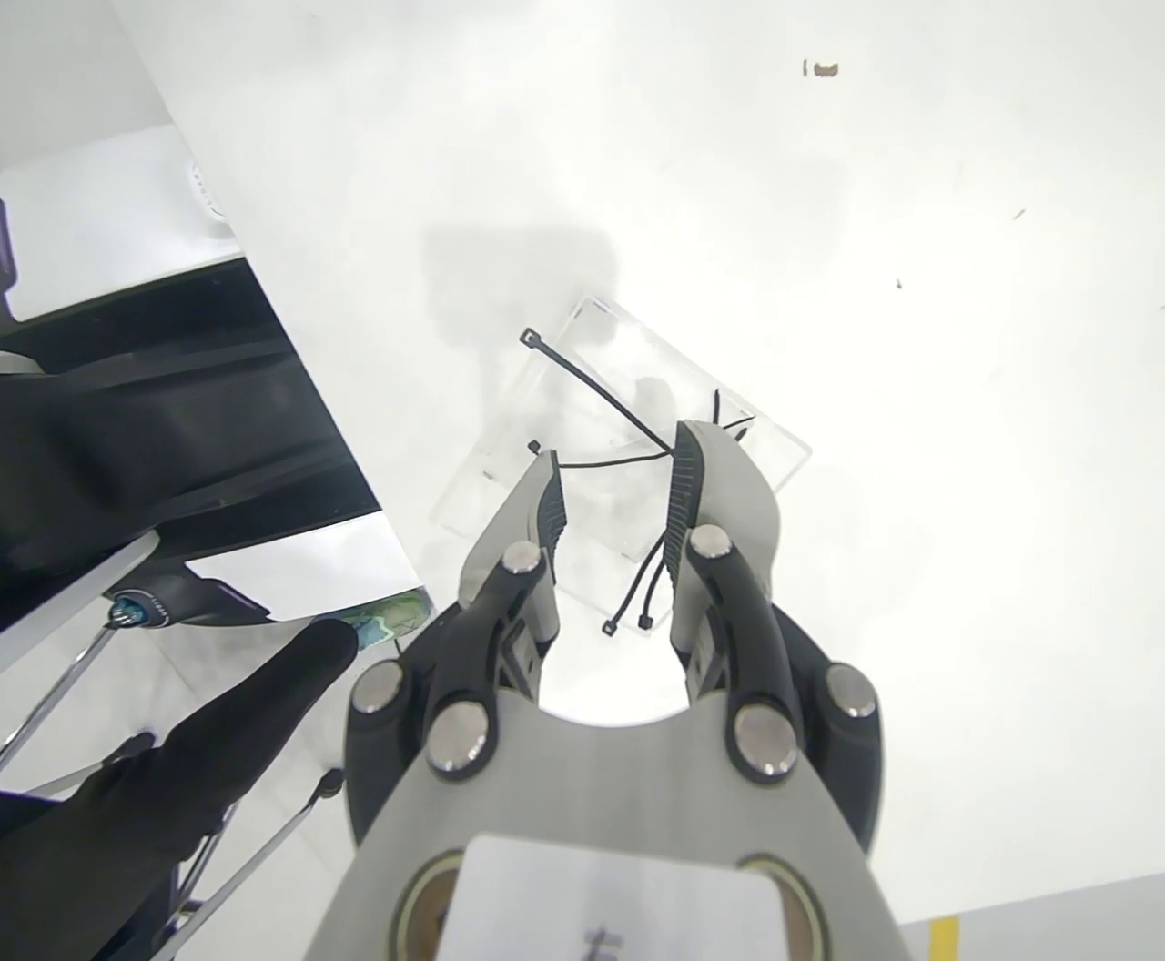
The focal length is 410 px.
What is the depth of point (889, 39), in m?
0.132
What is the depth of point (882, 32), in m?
0.132
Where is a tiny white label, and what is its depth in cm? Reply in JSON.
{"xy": [523, 899], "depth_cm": 4.3}
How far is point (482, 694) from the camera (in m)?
0.062
